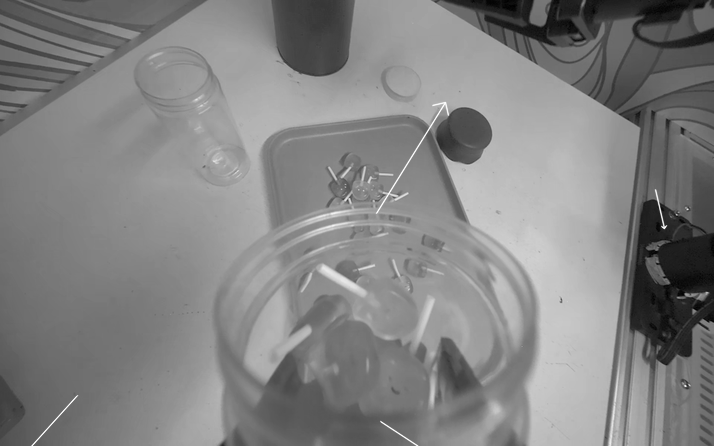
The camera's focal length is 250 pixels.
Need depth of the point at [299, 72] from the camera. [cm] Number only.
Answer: 36
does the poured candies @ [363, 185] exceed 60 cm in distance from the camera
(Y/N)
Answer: N
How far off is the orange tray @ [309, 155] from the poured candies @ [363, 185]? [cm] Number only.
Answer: 8
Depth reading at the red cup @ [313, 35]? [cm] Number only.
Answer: 32
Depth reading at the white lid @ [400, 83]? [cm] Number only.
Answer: 38
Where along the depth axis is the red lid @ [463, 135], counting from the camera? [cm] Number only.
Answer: 33
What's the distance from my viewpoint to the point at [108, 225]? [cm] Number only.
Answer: 25
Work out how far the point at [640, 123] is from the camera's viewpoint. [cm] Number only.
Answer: 46
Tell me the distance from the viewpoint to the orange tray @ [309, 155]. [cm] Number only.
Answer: 31
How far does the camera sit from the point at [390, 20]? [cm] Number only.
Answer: 43
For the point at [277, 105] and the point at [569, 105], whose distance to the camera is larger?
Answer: point at [569, 105]
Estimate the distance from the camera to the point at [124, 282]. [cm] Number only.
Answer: 24
